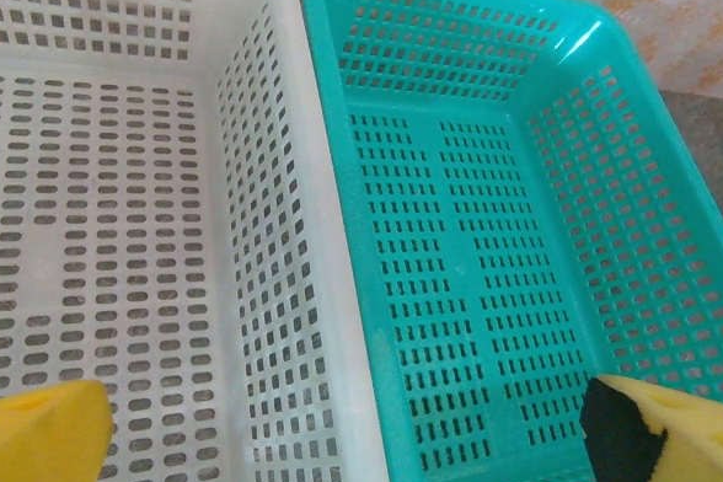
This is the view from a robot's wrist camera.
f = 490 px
Assess: does a 10 cm forward motion of the gripper leave the fingertips short of the white basket at pixel (148, 241)? Write 1 for yes and 0 for no.
1
So if the arm pushes the gripper 10 cm forward, do the fingertips end up past the teal basket at pixel (541, 244) or not? Write 1 for yes and 0 for no.
0
State whether the white basket at pixel (148, 241) lies to the right or left of the teal basket at pixel (541, 244) as seen in the image.
Left.
